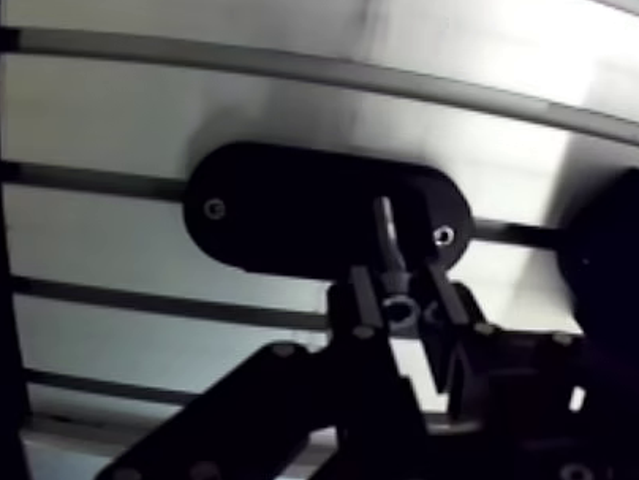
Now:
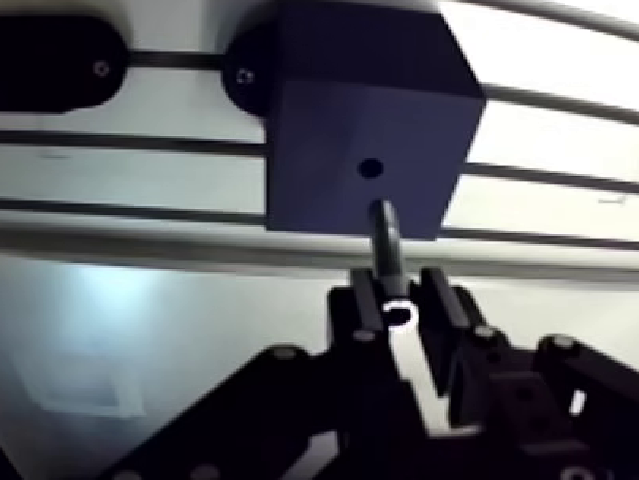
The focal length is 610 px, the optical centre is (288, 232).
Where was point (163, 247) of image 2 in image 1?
hidden
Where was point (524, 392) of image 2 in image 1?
on the gripper
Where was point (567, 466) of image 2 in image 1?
on the gripper
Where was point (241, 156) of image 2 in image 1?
hidden
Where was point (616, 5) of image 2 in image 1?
out of view
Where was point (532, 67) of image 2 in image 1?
out of view
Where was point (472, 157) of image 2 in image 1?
out of view
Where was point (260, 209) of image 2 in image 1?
hidden
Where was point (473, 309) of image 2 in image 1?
on the gripper
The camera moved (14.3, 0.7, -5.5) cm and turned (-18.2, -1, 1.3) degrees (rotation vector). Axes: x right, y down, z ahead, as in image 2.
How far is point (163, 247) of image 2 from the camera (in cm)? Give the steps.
Match in image 1: hidden, so can't triangulate
Depth by eye ≈ 35.7 cm
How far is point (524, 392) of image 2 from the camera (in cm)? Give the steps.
Match in image 1: it moves with the camera, so can't triangulate
Depth by eye ≈ 10.6 cm
